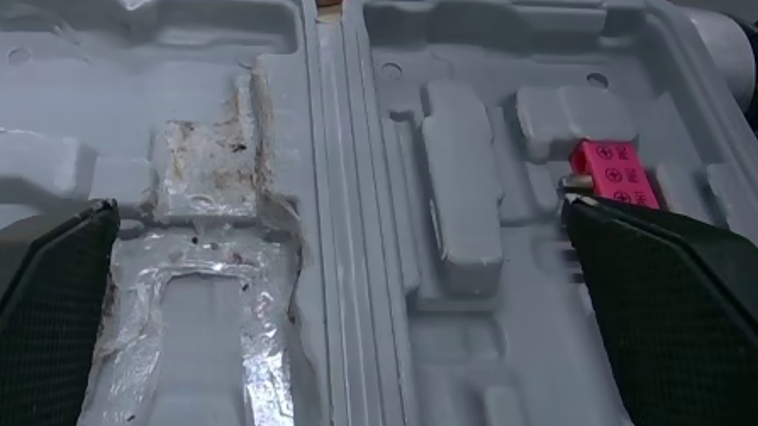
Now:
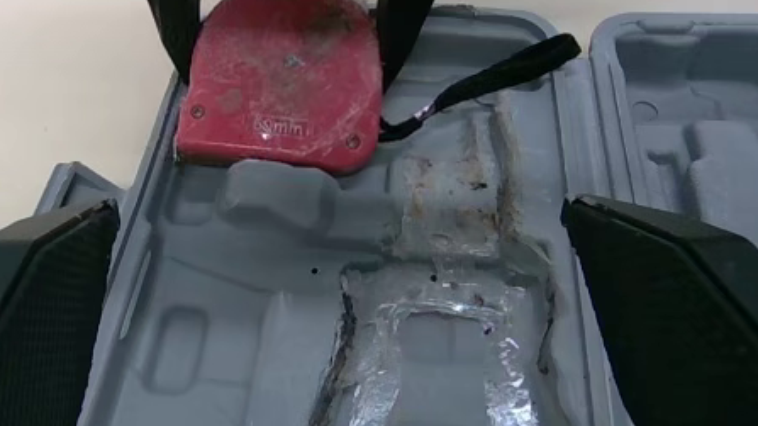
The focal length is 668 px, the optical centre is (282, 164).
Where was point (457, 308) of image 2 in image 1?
[216, 267]
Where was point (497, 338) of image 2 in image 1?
[254, 293]
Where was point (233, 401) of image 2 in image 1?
out of view
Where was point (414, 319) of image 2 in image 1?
[175, 282]
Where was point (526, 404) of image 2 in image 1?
[278, 352]
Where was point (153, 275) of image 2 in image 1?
out of view
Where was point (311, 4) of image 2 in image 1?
moved
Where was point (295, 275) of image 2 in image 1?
hidden
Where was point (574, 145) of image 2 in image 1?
[325, 105]
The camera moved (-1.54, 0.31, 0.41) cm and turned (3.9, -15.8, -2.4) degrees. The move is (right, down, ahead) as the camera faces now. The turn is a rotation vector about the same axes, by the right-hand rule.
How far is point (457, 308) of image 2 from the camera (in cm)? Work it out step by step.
In image 1: (216, 267)
Lens distortion: small
Without the rotation = (216, 267) rotated by (-3.9, 15.8, 2.4) degrees = (397, 317)
Parallax in x = 397 - 457 = -60 px
Pixels from centre = 397 - 282 = 115 px
Depth = (focal length * move right - pixels from centre * move ahead) / parallax = (668 * (-1.54) - 115 * 0.41) / (-60) = (-1028.72 - 47.15) / (-60) = -1075.87 / (-60) = 17.9 cm
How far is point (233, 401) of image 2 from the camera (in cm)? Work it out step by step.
In image 1: out of view, so can't triangulate
Estimated depth: about 16.4 cm
